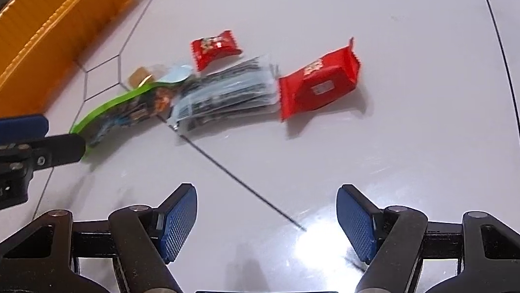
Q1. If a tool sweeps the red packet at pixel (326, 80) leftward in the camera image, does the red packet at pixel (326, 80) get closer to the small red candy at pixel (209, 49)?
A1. yes

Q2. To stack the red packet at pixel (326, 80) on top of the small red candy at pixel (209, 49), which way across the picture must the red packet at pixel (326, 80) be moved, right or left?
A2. left

